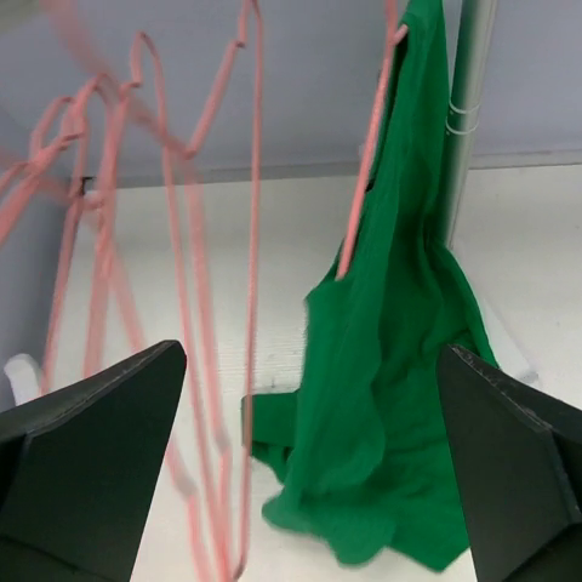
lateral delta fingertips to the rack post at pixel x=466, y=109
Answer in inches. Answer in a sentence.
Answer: Taken left-right from the claw, the rack post at pixel x=466, y=109 is located 4 inches to the right.
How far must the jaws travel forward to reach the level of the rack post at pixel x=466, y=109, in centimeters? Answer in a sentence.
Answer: The remaining forward travel before the fingers are even with the rack post at pixel x=466, y=109 is 23 centimeters.
